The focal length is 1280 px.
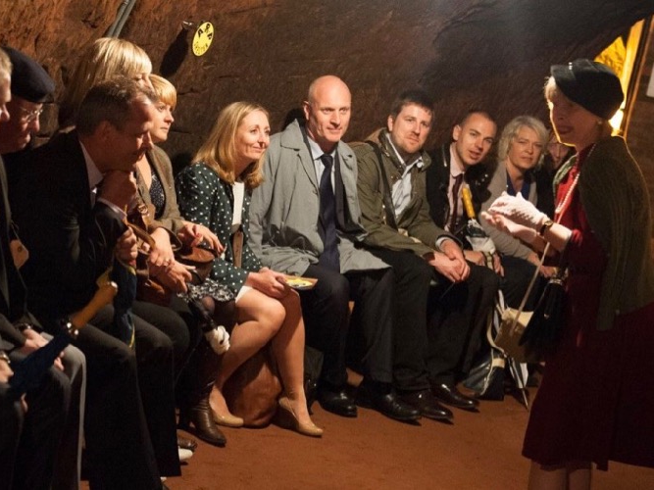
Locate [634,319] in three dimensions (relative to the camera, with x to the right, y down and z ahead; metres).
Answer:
(0.92, 0.22, 3.93)

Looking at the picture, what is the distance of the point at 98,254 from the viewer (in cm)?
408

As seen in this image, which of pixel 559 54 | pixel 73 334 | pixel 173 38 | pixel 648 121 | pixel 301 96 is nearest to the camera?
pixel 73 334

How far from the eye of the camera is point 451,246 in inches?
255

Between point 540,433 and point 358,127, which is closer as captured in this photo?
point 540,433

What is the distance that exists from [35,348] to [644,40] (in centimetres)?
1280

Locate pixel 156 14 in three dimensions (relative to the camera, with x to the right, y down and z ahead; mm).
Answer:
(-749, -1017, 5570)

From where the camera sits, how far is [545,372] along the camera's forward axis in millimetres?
4074

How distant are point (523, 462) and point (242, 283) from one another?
4.73 feet

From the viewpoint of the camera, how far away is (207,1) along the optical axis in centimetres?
590

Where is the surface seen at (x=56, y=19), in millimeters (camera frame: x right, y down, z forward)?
(-1049, -880, 4883)

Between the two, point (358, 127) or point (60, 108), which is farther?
point (358, 127)

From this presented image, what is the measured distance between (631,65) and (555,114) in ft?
40.7

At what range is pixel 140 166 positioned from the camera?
16.3ft

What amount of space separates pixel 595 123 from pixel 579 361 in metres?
0.72

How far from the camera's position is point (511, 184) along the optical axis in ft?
23.0

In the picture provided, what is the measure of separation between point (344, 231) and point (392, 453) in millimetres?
1190

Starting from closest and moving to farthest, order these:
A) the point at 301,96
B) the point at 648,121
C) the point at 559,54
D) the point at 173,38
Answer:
the point at 173,38 → the point at 301,96 → the point at 559,54 → the point at 648,121

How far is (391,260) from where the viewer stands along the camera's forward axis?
621 cm

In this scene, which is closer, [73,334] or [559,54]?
[73,334]

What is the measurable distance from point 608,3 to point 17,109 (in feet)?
18.8

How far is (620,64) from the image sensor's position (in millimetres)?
16031

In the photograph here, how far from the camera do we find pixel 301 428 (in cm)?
545
